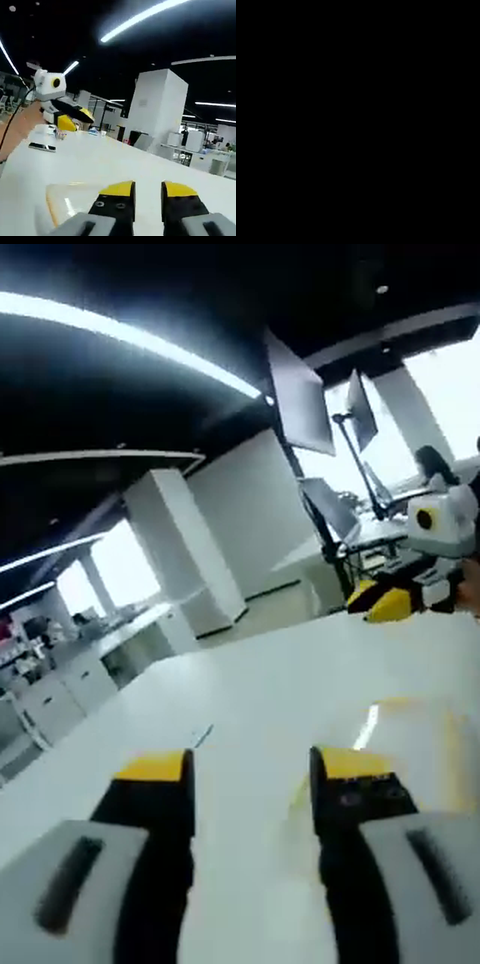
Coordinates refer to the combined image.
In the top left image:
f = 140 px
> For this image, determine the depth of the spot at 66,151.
about 762 millimetres
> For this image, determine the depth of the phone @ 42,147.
about 655 millimetres
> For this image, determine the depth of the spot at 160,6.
about 1418 millimetres
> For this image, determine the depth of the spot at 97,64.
about 4245 millimetres
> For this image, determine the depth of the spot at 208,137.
about 4266 millimetres
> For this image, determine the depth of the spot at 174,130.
about 3360 millimetres
